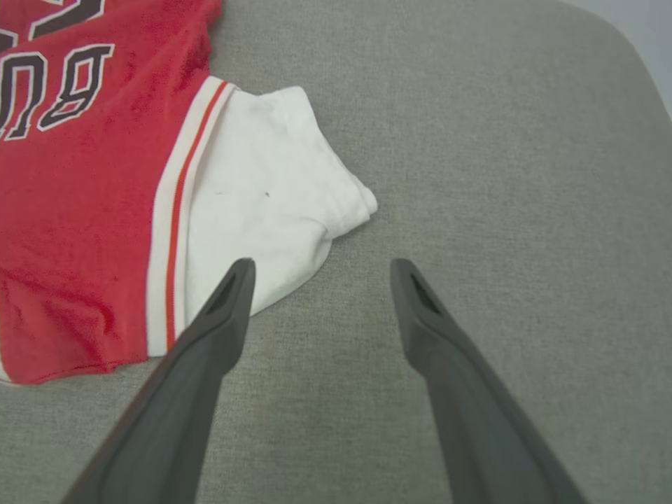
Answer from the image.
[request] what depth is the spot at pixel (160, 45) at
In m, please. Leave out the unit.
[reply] 0.212
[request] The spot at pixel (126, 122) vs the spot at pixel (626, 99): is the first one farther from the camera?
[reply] no
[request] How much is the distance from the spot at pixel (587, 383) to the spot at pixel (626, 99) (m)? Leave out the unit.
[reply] 0.241
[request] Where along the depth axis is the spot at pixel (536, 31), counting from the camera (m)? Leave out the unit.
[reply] 0.296
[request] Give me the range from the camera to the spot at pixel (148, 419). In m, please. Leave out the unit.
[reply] 0.060
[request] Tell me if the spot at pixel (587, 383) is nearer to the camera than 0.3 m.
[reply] yes
